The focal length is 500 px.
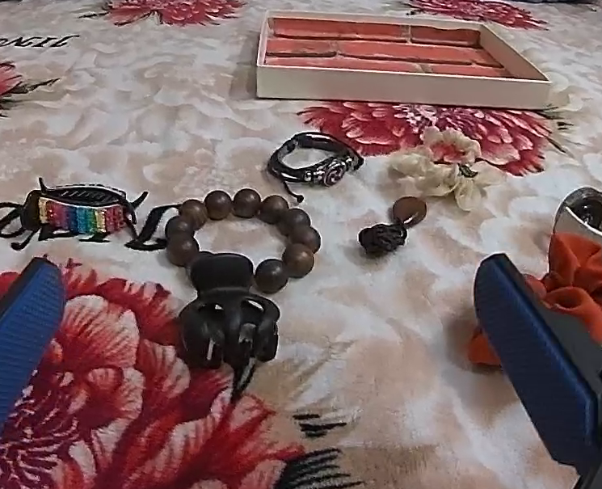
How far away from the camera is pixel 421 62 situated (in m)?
0.600

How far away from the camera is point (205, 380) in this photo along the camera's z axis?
231mm

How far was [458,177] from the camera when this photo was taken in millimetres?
355

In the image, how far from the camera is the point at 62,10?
788 mm

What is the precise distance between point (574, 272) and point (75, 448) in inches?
10.01

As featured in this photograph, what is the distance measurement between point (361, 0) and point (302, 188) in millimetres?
661

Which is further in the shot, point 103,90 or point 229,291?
point 103,90

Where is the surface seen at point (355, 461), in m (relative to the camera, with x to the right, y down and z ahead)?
(0.024, 0.094, 0.200)

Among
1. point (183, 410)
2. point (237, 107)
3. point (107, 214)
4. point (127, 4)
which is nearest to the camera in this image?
point (183, 410)

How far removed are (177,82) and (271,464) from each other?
1.407 feet

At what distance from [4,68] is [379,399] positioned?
0.585 meters

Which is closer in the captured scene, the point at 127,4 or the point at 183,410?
the point at 183,410

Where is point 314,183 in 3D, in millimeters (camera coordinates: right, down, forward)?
(11, -46, 381)

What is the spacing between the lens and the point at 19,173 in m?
0.360

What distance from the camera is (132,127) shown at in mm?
430

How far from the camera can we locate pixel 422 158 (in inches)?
15.51

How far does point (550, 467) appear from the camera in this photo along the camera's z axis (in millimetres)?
190
